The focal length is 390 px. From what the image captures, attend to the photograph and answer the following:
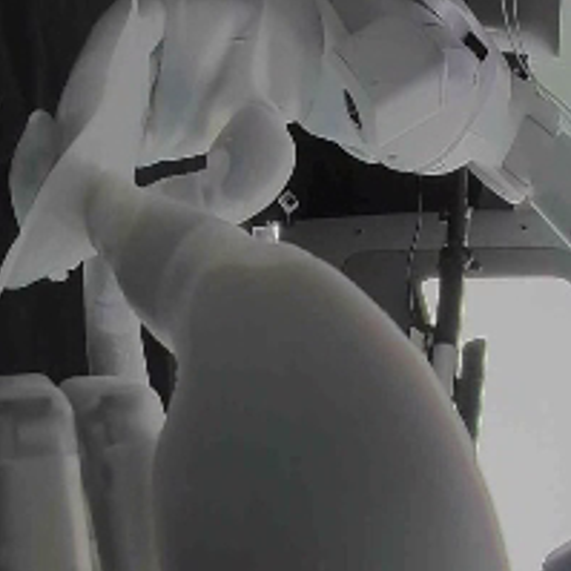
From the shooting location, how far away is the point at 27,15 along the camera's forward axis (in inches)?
25.56

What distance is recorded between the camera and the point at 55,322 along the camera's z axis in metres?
0.777

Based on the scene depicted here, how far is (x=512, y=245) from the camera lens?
2402mm

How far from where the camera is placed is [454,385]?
23.67 inches

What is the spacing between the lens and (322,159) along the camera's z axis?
283.0 centimetres

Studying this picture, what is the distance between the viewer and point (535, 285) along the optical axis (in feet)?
7.578

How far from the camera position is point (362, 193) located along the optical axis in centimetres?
286.1

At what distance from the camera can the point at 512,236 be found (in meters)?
2.442

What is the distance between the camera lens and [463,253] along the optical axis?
0.675 m
